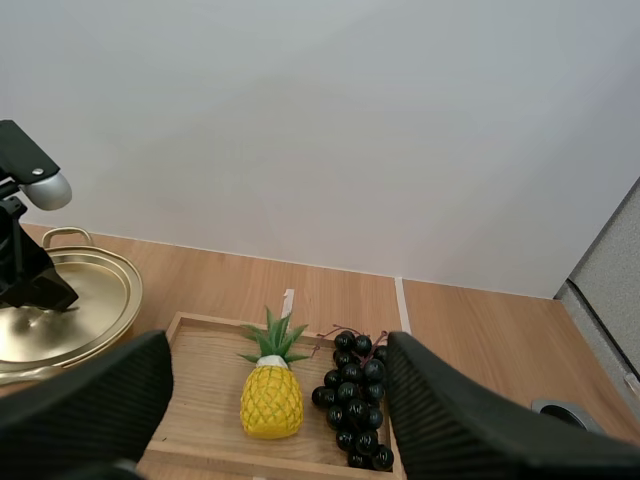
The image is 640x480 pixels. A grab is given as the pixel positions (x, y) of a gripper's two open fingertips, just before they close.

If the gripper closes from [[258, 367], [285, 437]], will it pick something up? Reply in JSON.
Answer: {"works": false, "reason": "finger_hits_object"}

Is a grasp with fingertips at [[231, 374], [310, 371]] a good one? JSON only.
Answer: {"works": true}

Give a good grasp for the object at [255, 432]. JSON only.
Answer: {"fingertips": [[235, 379], [305, 377]]}

